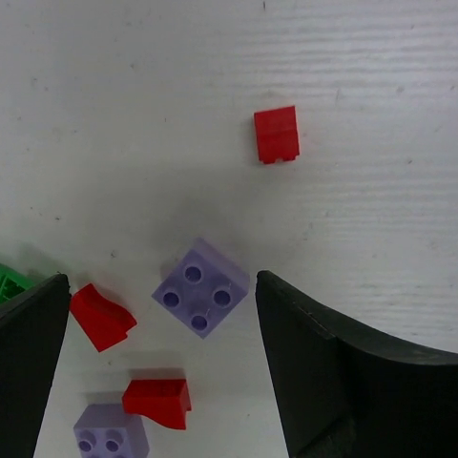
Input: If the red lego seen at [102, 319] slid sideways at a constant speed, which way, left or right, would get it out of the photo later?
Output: right
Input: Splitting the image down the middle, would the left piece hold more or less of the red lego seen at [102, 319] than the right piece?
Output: more
